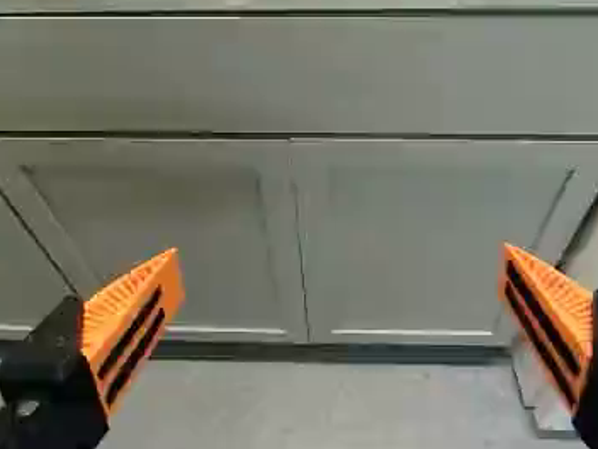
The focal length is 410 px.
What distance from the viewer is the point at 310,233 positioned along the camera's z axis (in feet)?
2.28

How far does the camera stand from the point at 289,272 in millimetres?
794

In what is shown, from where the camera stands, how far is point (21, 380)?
11.7cm

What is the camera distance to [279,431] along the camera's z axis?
0.90 metres

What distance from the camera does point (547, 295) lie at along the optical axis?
0.14 m

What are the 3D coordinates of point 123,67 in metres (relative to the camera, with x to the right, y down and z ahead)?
(-0.207, -0.187, 0.479)

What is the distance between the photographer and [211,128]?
1.756 ft

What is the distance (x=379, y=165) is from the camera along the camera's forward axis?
0.57m

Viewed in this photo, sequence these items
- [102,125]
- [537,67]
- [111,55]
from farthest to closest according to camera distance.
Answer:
[102,125] > [111,55] > [537,67]

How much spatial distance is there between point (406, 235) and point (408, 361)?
426mm

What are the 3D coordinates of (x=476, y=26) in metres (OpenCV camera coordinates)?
(0.191, -0.212, 0.397)

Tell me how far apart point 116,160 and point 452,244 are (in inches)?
21.72

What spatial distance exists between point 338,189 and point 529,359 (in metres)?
0.60

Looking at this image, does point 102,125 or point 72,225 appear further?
point 72,225

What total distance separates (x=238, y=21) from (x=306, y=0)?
77 millimetres

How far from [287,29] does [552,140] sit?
1.239ft

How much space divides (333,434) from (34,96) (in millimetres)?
802

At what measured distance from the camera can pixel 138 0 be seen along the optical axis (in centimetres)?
41.7

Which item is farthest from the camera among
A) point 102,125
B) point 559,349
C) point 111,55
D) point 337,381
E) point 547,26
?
point 337,381

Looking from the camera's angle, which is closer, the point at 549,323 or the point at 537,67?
the point at 549,323

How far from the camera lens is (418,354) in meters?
0.99

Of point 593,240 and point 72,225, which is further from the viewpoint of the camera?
point 72,225

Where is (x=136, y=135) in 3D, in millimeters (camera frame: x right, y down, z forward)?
(-217, -122, 558)
